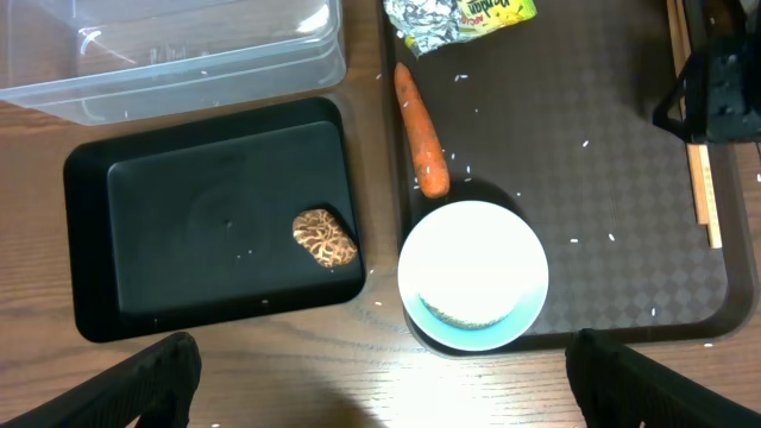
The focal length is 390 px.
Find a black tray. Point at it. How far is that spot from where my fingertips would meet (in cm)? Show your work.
Where the fingertips would meet: pixel (379, 351), depth ≈ 9.5 cm
Black tray: pixel (188, 194), depth ≈ 38.8 cm
Ahead = object depth - fingertip depth = 38.8 - 9.5 = 29.3 cm
Right of the fingertips ≈ -19.5 cm
Down from the fingertips ≈ -5.4 cm
Straight-line distance = √(ahead² + right² + down²) = √(29.3² + (-19.5)² + (-5.4)²) = 35.6 cm
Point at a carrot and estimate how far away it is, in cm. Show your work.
Location: (429, 162)
Opposite edges: (405, 65), (438, 197)
Apparent span = √((438 - 405)² + (197 - 65)²) = 136 px
Actual span ≈ 13.1 cm
Distance from the camera = focal length × actual span / apparent span = 390 × 13.1 / 136 = 37.6 cm
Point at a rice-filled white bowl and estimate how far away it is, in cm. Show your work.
Location: (473, 271)
Opposite edges: (398, 275), (547, 275)
Apparent span = 547 - 398 = 149 px
Actual span ≈ 11.9 cm
Distance from the camera = focal length × actual span / apparent span = 390 × 11.9 / 149 = 31.1 cm
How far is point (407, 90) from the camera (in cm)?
36.0
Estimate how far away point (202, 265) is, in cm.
38.0
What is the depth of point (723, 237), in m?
0.338
